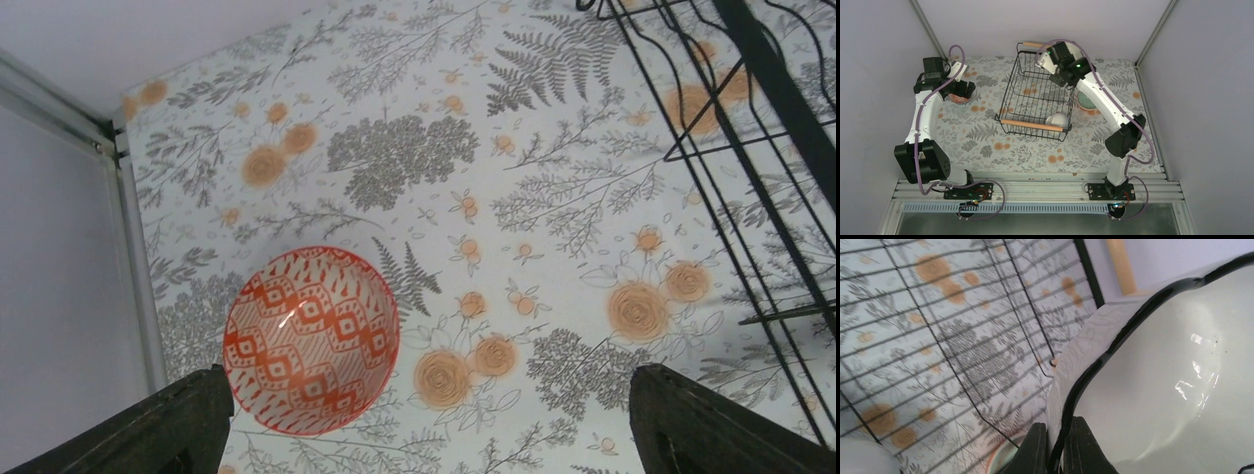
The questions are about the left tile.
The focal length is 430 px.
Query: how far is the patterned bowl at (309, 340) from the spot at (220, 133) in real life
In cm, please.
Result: 22
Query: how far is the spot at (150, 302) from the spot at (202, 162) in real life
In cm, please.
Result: 13
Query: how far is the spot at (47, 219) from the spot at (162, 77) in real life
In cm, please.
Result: 18
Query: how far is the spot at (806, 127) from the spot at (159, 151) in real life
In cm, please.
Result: 47
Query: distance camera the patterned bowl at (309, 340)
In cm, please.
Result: 32
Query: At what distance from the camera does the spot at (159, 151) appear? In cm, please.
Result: 40
